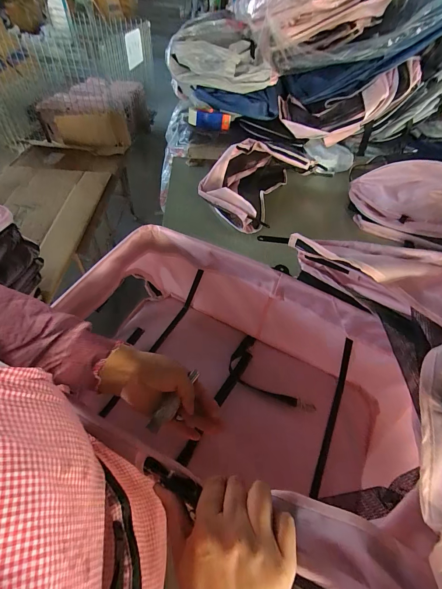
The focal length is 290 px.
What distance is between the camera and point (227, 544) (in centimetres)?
22.4

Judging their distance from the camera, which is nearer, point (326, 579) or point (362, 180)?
point (326, 579)

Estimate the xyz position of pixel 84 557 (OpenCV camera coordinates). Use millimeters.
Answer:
(-91, 176, 191)

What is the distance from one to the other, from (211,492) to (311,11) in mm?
1551

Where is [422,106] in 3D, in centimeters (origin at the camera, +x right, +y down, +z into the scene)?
(77.8, -72.9, 110.3)

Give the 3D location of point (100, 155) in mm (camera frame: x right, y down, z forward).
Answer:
(-711, -817, 1675)

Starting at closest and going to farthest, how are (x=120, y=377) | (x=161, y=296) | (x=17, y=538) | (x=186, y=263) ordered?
(x=17, y=538), (x=120, y=377), (x=186, y=263), (x=161, y=296)

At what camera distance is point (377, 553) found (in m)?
0.234

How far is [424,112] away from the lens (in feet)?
3.721

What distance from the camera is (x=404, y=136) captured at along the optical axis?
1.198 meters

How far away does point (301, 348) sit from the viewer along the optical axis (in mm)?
595

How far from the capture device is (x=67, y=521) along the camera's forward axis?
0.184 metres

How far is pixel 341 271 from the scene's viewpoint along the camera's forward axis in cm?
45.6

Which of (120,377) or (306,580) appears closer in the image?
(306,580)

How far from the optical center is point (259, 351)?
24.03 inches

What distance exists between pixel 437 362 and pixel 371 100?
3.777ft

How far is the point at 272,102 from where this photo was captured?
1.236 meters

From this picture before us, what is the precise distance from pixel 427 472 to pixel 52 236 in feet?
4.707

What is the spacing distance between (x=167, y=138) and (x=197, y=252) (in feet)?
3.781

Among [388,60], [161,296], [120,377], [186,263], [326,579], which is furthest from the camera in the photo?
[388,60]

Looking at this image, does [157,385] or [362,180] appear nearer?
[157,385]

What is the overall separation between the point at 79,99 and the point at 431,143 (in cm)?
244.3

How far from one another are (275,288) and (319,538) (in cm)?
32.7
